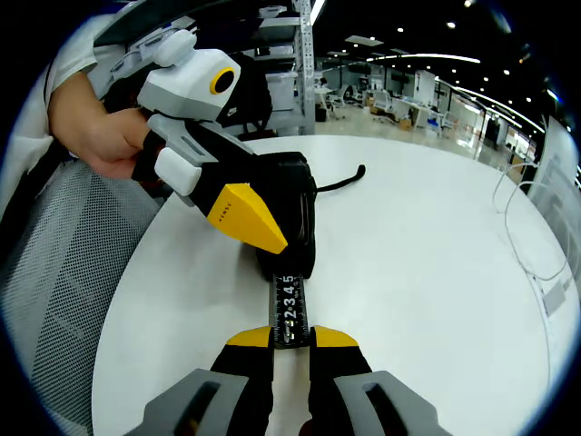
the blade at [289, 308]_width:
0.9 in
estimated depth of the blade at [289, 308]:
4.7 in
